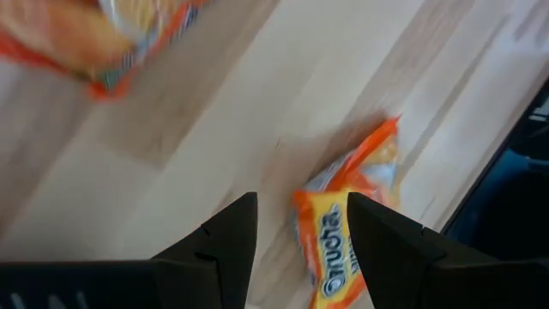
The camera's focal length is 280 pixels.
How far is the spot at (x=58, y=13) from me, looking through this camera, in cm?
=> That's 8.9 cm.
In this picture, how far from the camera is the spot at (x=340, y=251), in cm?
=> The camera is 19.5 cm from the spot at (x=340, y=251).
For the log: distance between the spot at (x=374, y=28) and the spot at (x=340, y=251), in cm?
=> Best guess: 16.1 cm.
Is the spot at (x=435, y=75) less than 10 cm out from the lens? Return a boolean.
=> false
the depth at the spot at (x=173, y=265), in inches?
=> 1.6 in or so.
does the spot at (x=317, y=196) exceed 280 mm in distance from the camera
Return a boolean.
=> false
